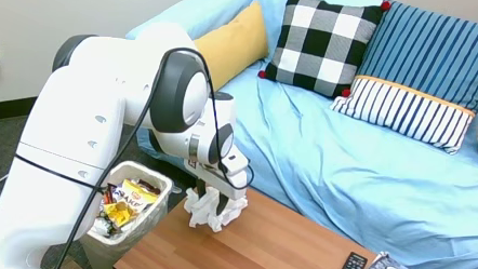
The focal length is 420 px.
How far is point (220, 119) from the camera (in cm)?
93.0
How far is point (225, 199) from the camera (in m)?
1.114
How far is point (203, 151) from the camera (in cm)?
91.5
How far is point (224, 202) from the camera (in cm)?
112.3
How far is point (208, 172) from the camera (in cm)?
110.0
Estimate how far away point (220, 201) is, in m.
1.125
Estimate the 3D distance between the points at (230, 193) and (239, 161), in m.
0.088
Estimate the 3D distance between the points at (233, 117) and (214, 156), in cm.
12.4
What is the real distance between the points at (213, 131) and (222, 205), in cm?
27.8
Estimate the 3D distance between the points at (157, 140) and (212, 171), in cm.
20.8
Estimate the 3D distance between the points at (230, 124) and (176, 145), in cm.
13.3
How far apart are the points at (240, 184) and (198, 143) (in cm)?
18.9
